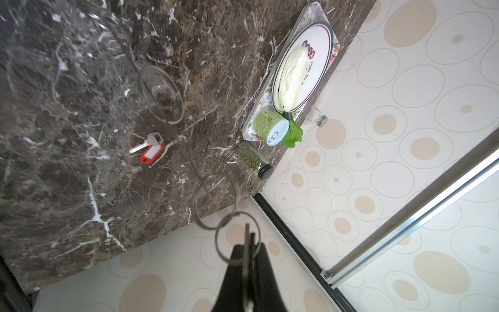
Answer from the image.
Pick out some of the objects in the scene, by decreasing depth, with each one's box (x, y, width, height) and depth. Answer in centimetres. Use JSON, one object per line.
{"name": "small glass shaker", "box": [305, 106, 24, 21], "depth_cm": 52.8}
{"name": "green leaf", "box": [283, 119, 20, 29], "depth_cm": 44.1}
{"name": "small glass shaker", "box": [235, 141, 39, 39], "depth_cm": 43.2}
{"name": "green can", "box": [252, 106, 38, 40], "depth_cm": 40.4}
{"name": "white oval plate", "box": [272, 21, 61, 93], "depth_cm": 38.2}
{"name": "white food roll", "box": [278, 47, 30, 65], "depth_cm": 35.6}
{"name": "floral tray", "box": [241, 2, 99, 139], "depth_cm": 33.2}
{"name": "red key tag", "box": [140, 143, 25, 21], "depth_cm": 30.7}
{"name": "silver key", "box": [129, 132, 35, 22], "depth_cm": 29.4}

